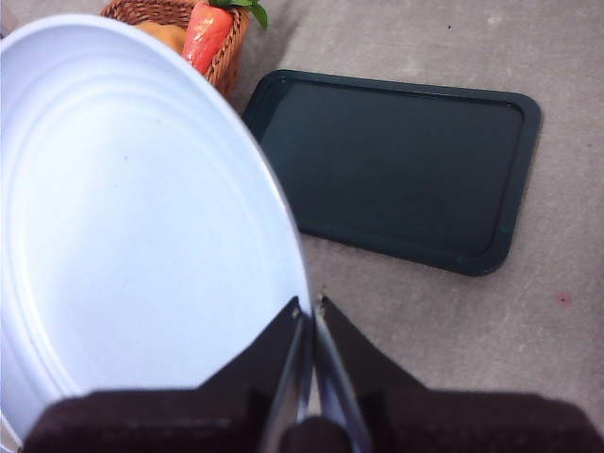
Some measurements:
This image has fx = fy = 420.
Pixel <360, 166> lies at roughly 37.8 cm from the camera.
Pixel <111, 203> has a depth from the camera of 17.6 cm.
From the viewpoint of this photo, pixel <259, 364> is 8.8 cm away.
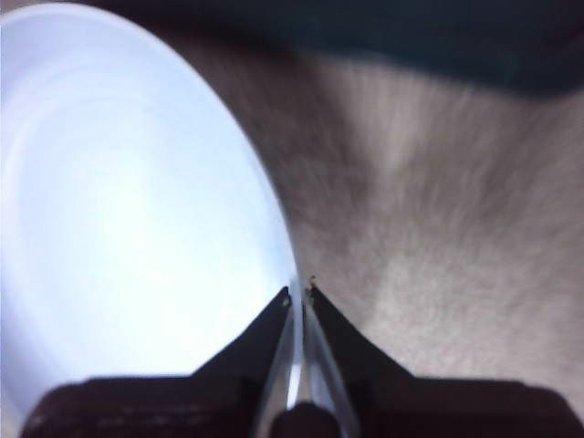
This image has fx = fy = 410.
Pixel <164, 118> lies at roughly 15.2 cm from the camera.
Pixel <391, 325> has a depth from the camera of 15.6 cm.
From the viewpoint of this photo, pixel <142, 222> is 17.0 cm away.
